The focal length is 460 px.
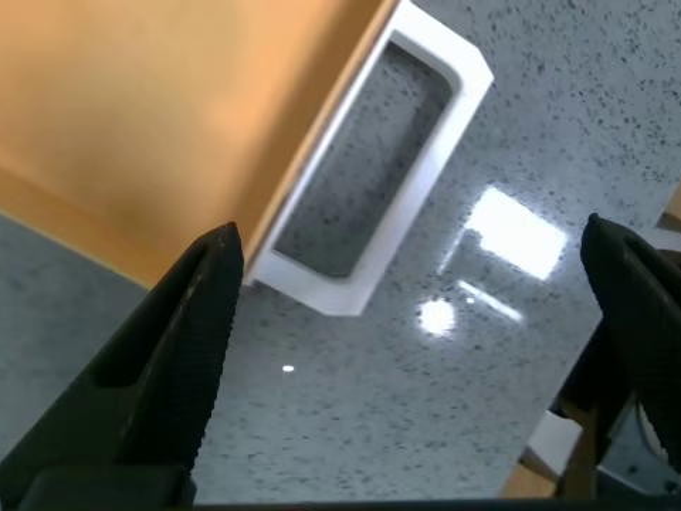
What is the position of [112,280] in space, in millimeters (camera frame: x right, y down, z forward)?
(-120, 13, 252)

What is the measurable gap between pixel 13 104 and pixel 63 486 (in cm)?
23.1

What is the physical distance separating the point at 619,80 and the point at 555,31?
46 mm

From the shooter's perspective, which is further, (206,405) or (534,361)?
(534,361)

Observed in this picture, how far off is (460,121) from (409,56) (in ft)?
0.175

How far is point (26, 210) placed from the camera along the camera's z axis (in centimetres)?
19.8

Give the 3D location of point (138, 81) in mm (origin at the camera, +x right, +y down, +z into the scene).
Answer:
(-99, -86, 233)

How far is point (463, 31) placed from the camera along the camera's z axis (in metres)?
0.240

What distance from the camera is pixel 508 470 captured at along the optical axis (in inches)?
10.58

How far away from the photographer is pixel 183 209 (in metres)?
0.243

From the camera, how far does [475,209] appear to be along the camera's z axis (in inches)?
9.92

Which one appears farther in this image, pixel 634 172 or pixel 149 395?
pixel 634 172

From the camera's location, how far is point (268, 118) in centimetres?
23.9

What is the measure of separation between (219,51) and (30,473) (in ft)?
0.708

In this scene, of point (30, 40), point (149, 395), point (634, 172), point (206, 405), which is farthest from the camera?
point (634, 172)

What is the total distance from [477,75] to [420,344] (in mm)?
145

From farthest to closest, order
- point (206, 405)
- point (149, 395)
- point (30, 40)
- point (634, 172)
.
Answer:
1. point (634, 172)
2. point (30, 40)
3. point (206, 405)
4. point (149, 395)

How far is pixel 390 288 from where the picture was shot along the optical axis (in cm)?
25.5

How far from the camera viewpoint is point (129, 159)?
237 mm

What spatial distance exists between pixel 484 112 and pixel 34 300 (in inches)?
10.22

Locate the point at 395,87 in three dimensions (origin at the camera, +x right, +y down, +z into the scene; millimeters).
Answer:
(30, -90, 243)

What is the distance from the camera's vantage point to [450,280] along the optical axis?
0.256 meters

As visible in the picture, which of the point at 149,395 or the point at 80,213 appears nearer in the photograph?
the point at 149,395
